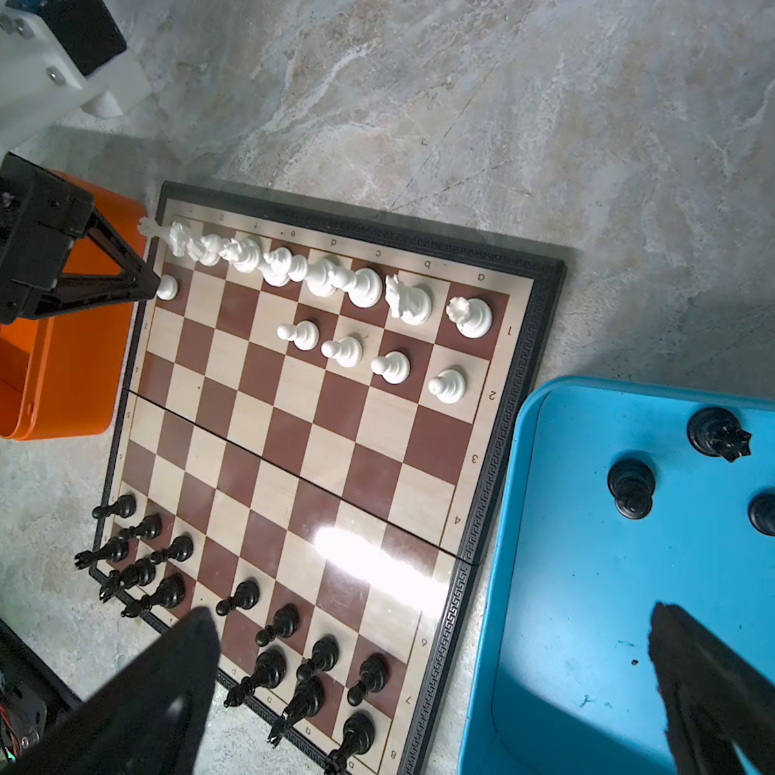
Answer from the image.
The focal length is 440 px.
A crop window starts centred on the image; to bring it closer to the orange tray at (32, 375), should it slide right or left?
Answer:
Left.
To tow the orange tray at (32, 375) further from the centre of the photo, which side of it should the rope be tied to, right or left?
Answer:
Left.
